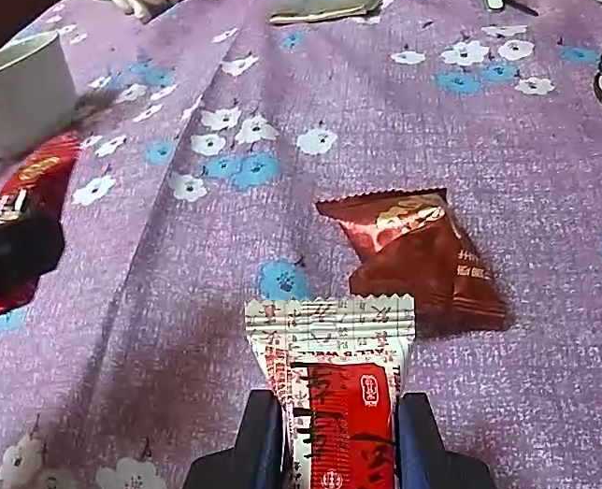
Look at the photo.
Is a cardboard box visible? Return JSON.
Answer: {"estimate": false}
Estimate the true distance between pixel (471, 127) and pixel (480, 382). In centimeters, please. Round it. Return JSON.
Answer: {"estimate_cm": 14}
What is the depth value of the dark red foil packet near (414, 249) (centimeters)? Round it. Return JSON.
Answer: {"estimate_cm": 19}
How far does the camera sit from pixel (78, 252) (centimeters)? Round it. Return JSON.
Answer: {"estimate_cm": 27}
